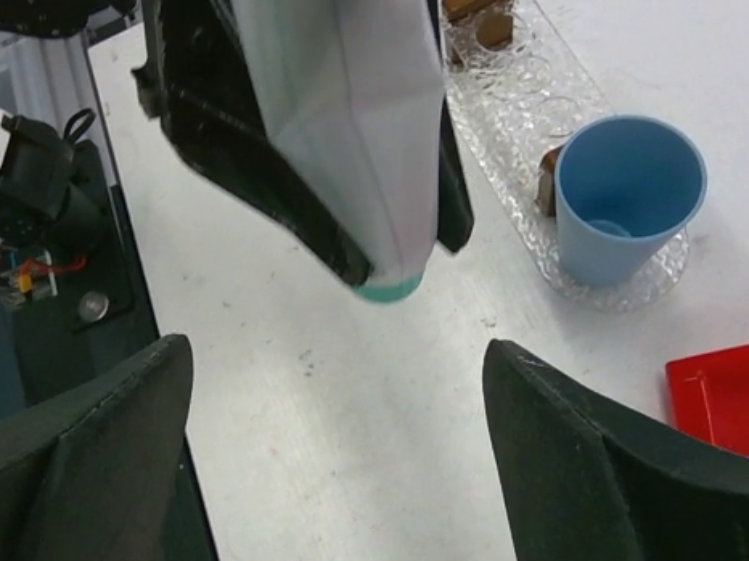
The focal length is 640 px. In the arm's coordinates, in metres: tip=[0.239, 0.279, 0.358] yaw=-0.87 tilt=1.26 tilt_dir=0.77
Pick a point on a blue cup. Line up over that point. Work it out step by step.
Blue cup: at (629, 196)
Going straight down, the gripper lands at: (439, 473)
Gap right in the image ~ 0.153 m
Gap up in the image ~ 0.190 m
Image right, in the arm's axes = (cos(yaw), sin(yaw)) = (cos(-0.87), sin(-0.87)) = (0.645, -0.764)
Image up, in the arm's axes = (-sin(yaw), cos(yaw)) = (0.764, 0.645)
Move = gap right * image right + gap up * image up = 0.153 * (0.645, -0.764) + 0.190 * (0.764, 0.645) = (0.244, 0.006) m
New position = tip + move = (0.239, 0.279) + (0.244, 0.006) = (0.483, 0.285) m
Length of the move = sqrt(0.244**2 + 0.006**2) = 0.244 m
Lined up to begin with (within 0.02 m)? 0.244 >= 0.02, so no
